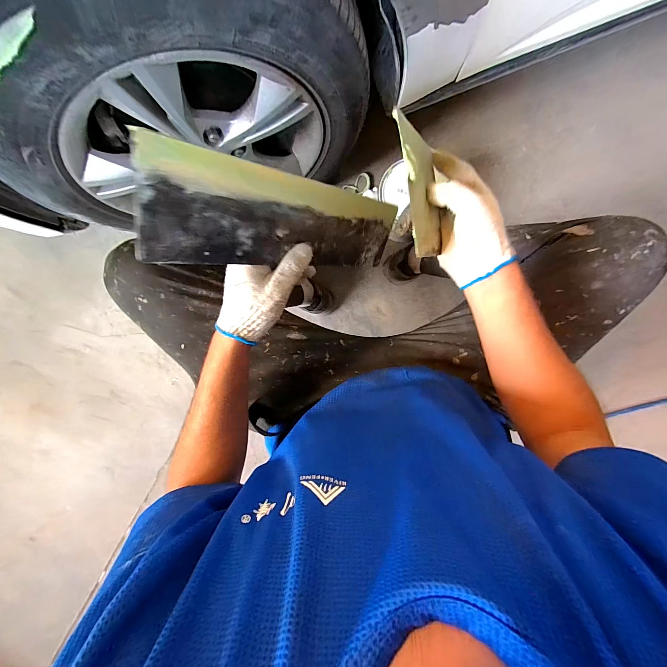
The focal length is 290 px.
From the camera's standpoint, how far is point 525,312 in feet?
1.02

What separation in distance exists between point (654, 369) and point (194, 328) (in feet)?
4.02

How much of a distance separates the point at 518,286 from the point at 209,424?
0.37 meters

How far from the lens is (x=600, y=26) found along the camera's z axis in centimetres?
54.5

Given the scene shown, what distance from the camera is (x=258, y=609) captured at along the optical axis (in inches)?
6.29

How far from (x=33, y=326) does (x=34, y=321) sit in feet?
0.06

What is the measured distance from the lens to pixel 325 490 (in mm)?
221

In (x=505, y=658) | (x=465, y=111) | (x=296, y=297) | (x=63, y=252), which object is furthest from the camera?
(x=63, y=252)

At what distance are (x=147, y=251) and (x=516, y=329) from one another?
1.196ft

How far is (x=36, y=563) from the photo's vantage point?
1156 mm

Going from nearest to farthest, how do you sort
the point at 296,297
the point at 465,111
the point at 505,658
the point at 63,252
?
the point at 505,658
the point at 296,297
the point at 465,111
the point at 63,252

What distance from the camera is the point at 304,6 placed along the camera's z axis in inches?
13.22

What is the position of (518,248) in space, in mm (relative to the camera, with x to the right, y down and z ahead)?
(318, -146, 496)

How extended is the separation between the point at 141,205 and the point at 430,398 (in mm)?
333

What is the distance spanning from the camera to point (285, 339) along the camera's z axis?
0.45 meters

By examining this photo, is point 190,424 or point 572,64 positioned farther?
point 572,64

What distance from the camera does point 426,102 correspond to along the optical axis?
1.993ft

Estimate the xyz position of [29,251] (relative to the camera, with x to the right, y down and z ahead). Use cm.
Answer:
(-94.5, -25.6, 89.9)

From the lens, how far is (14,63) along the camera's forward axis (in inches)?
11.54

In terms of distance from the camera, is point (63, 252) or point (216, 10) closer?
point (216, 10)

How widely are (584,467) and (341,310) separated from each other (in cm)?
64.8

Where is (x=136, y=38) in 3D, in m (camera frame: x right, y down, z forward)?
(-0.206, -0.309, 0.302)

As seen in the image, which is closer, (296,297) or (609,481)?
(609,481)
